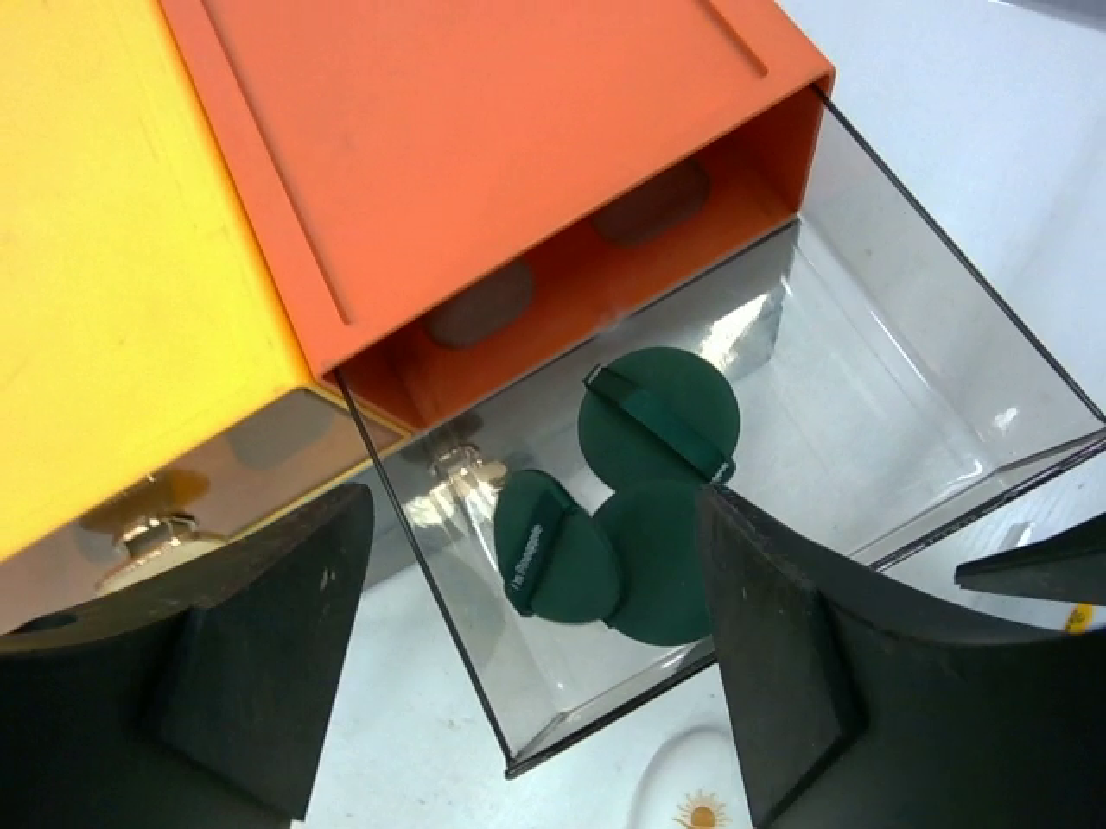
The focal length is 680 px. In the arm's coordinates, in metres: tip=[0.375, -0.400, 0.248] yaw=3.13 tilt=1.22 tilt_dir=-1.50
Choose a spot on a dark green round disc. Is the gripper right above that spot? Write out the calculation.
Dark green round disc: pixel (647, 518)
Spot straight below the gripper: (587, 540)
Gap right in the image: about 0.019 m
Gap up in the image: about 0.007 m
Image right, in the arm's axes = (cos(yaw), sin(yaw)) = (cos(3.13), sin(3.13)) = (-1.000, 0.012)
Image up, in the arm's axes = (-sin(yaw), cos(yaw)) = (-0.012, -1.000)
Move = gap right * image right + gap up * image up = 0.019 * (-1.000, 0.012) + 0.007 * (-0.012, -1.000) = (-0.019, -0.007) m
Target = tip + move = (0.375, -0.400) + (-0.019, -0.007) = (0.356, -0.407) m
Length of the move = sqrt((-0.019)^2 + (-0.007)^2) = 0.02025 m
Lined up (within 0.02 m)? 0.02025 >= 0.02, so no
